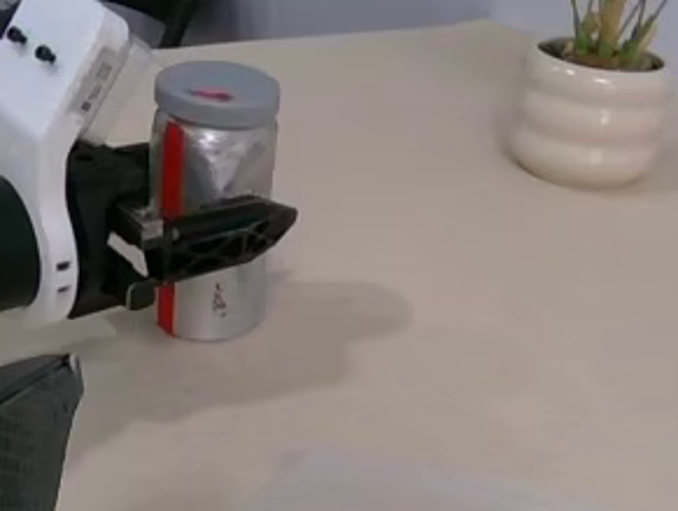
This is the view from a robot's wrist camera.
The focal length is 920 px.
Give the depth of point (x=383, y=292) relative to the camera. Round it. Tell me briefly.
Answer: It's 43 cm away.
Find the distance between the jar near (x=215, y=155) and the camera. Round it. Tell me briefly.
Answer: Estimated at 34 cm.
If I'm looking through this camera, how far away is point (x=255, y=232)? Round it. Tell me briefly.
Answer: Around 33 cm.
